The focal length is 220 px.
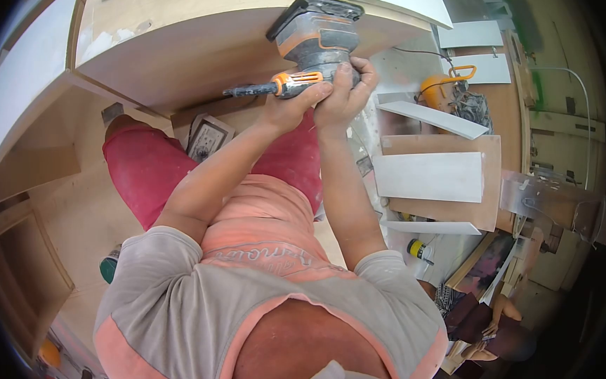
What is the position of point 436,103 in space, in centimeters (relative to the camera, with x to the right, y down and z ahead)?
(102.7, -65.8, 133.5)

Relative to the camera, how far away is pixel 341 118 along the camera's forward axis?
262 millimetres

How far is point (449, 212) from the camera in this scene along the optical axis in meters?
1.200

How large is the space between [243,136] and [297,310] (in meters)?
0.234

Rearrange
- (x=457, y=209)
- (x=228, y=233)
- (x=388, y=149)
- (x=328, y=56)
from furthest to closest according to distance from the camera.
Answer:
(x=388, y=149) > (x=457, y=209) > (x=228, y=233) > (x=328, y=56)

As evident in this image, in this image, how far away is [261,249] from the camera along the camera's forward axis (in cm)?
30.6

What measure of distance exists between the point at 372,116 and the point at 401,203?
0.677 m

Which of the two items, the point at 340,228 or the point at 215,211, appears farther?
the point at 340,228

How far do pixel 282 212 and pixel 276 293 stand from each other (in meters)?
0.227

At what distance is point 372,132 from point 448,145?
0.545 m

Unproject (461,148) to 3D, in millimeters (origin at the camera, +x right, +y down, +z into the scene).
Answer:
(925, -231, 997)

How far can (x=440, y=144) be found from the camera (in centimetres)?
107.4

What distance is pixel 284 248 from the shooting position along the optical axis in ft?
1.041

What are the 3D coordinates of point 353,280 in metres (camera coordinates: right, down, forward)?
(0.063, 0.115, 0.252)

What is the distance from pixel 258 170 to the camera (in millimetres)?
520

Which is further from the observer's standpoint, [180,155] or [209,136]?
[209,136]

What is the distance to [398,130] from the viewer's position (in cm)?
148.7

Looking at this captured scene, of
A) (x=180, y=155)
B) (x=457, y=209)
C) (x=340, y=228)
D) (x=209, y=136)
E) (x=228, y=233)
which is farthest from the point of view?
(x=457, y=209)

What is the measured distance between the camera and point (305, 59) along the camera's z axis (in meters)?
0.239

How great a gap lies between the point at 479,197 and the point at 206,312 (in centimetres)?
136.1

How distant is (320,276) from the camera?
248 millimetres

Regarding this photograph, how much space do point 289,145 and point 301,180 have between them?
3.61 inches
